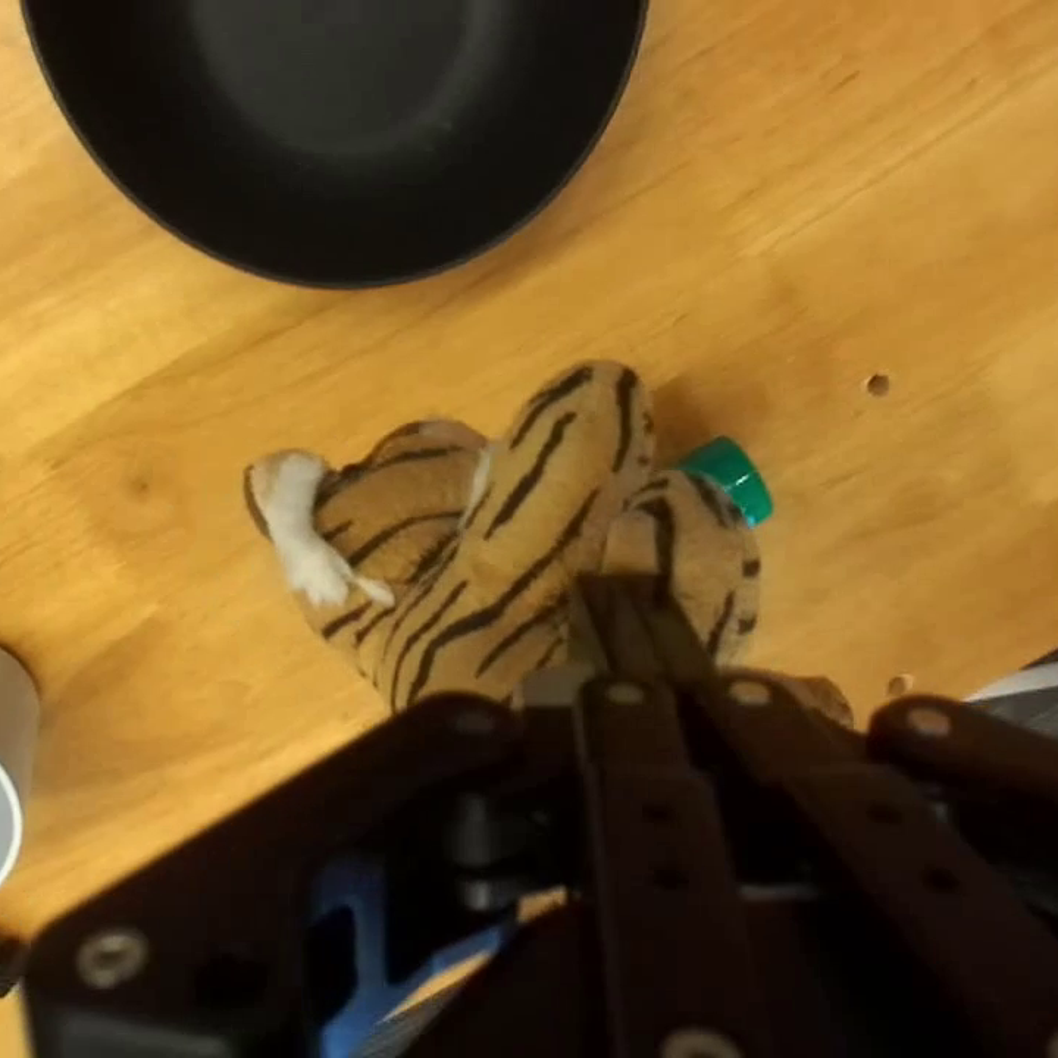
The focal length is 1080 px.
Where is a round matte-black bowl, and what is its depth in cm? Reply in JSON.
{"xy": [343, 137], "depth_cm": 35.9}
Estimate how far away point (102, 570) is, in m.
0.403
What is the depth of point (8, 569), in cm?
39.9
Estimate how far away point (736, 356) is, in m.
0.405
